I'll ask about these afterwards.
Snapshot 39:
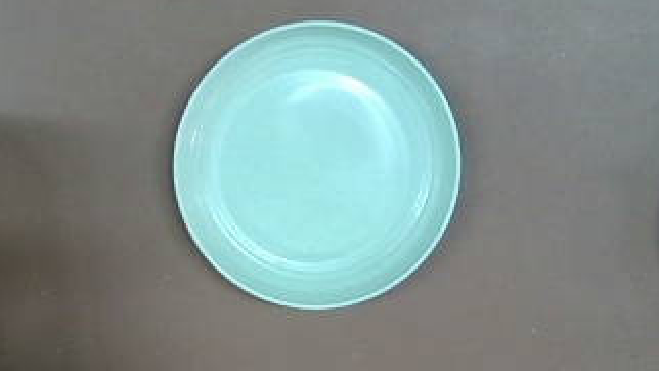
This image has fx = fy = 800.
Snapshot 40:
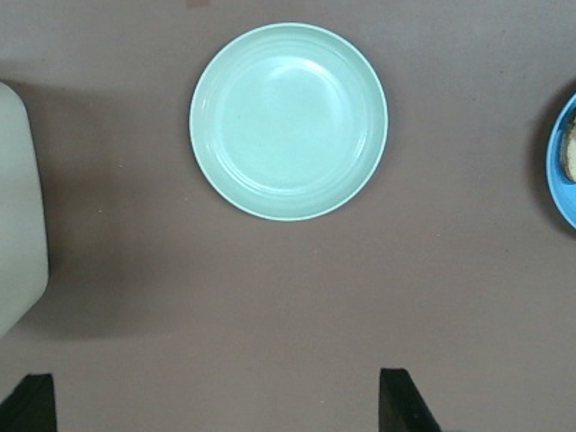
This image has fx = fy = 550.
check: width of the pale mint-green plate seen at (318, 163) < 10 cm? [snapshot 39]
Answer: no
